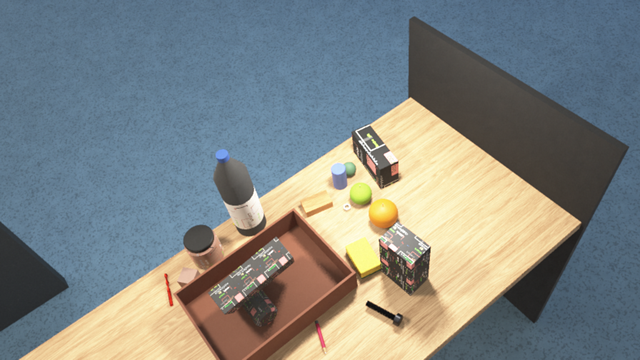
- If you stretched a string from point (359,191) straight to the bottle at (238,194), how long would it be in meters?
- The estimated distance from the bottle at (238,194) to point (359,191) is 0.34 meters.
- What depth would a depth sensor at the camera report for the sponge at (363,258) in meters?
- The range from the camera to the sponge at (363,258) is 1.35 meters.
- Along the viewing direction, how far away is the bottle at (238,194) in meters?
- The image puts the bottle at (238,194) at a depth of 1.32 meters.
- I want to know how far the block at (316,203) is from the camera. In meters, please.
- Judging by eye, the block at (316,203) is 1.48 meters from the camera.
- More than 1.9 meters between the camera and the bolt at (386,313)?
- Nope.
- Guess how far point (359,191) is from the lens. In meters, please.
- Point (359,191) sits 1.45 meters from the camera.
- Is point (216,345) out past 2 meters from the camera?
- Nope.
- Estimate, in the real 3D scene, the distance from the bolt at (386,313) to the sponge at (363,258). In meters, please.
- The real-world distance between the bolt at (386,313) and the sponge at (363,258) is approximately 0.15 meters.
